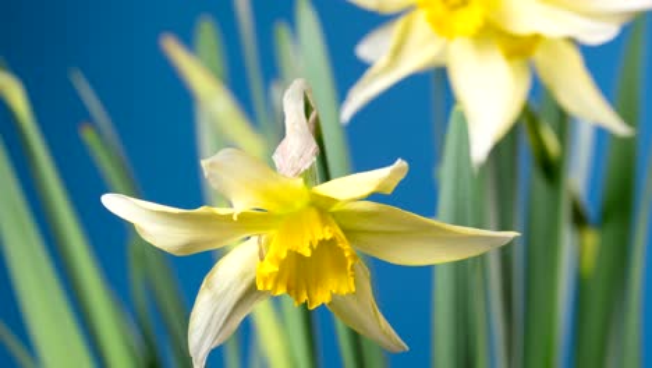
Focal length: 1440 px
What's the as-the-crow-flies distance from the dried papery sheath at (297, 133) to the yellow flower petal at (411, 236)? Report lengths in millimeters.
Answer:
38 mm
dist pixel (39, 289) to the flower center at (307, 259)? Report lengths in millimeters.
Answer:
153 mm
Estimate the distance between the camera and the yellow flower petal at (411, 236). Report lengths in millimeters.
Answer:
298 mm
need distance pixel (386, 241) to pixel (272, 209)
Report lengths in millimeters.
Answer:
25 mm
At what distance from the camera does the dried papery sheath at (297, 133) appear? Report lengths in millimeters.
Answer:
276 mm
What's the range from the camera to the flower center at (307, 259)? Report lengths in millimeters.
Answer:
314 mm
which is nearer, pixel (39, 289) or pixel (272, 209)
Answer:
pixel (272, 209)
